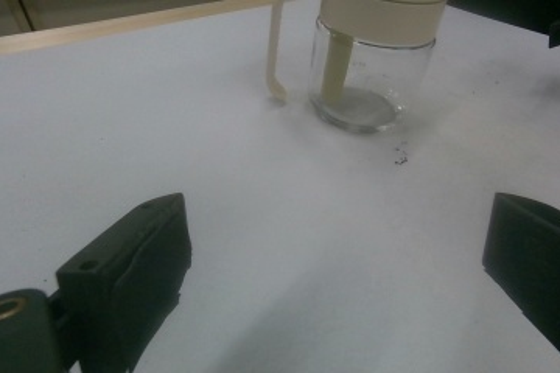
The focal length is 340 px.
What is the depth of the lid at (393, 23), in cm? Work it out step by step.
Physical span ≈ 7.0 cm
Opposite edges: (324, 23), (437, 23)
Span in the image = 437 - 324 = 113 px
Depth = focal length × physical span / span in the image = 340 × 7.0 / 113 = 21.1 cm
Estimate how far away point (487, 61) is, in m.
0.390
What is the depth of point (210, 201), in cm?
19.0
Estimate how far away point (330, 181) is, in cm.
21.3
